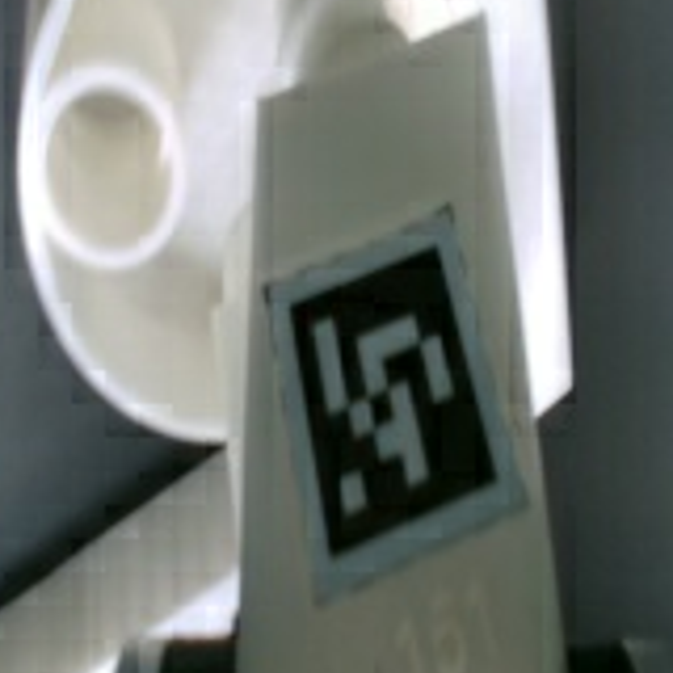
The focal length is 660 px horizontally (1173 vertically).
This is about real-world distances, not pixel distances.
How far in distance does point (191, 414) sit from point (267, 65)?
0.193 ft

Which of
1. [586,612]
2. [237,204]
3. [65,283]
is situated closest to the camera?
[65,283]

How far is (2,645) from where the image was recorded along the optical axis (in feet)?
0.819

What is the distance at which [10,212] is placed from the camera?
0.184 m

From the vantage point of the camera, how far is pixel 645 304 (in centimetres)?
26.6

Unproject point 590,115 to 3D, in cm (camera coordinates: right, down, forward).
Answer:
(8.3, -4.0, 21.5)

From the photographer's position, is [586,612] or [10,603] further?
[586,612]

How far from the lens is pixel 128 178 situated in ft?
0.536

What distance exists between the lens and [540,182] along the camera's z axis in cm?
17.9

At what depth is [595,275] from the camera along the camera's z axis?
25.0 centimetres

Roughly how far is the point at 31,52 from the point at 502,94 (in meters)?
0.107

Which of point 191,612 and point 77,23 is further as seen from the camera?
point 191,612

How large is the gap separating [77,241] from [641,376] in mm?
234

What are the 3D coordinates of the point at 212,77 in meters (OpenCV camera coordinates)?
(-0.032, -0.037, 0.170)

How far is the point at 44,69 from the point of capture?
13.5 centimetres

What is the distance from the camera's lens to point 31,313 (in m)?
0.200

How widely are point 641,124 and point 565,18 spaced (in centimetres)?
4.5

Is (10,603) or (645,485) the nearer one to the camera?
(10,603)

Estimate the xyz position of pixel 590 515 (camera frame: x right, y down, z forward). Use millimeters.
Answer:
(127, 50, 329)

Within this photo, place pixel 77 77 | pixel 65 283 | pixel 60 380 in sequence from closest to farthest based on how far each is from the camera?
pixel 77 77 → pixel 65 283 → pixel 60 380

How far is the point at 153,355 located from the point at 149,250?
3.2 cm

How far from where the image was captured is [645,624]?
405mm
